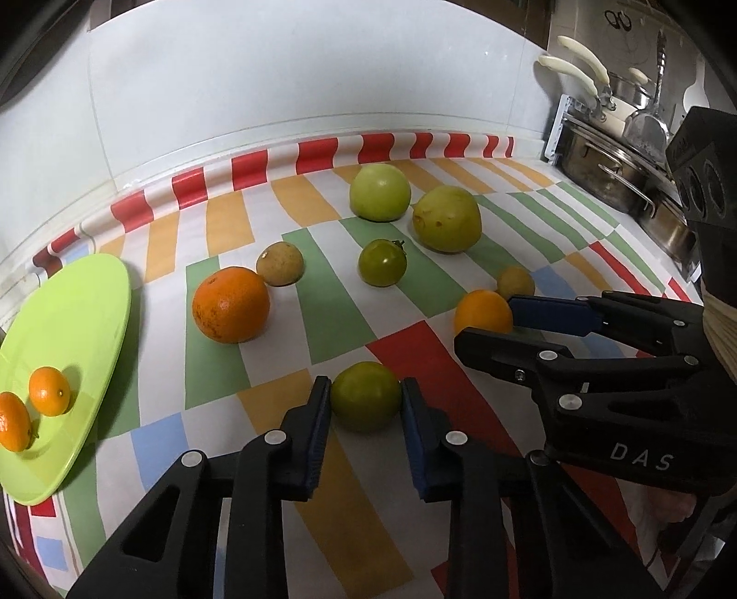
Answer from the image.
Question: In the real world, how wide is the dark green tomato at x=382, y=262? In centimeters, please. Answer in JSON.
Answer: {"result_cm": 3.0}

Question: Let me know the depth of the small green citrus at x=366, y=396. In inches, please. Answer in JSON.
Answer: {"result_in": 4.2}

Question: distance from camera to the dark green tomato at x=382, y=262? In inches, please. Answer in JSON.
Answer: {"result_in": 6.3}

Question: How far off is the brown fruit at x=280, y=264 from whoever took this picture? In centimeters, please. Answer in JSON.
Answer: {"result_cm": 15.9}

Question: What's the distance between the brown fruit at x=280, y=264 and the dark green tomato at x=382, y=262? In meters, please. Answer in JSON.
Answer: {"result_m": 0.059}

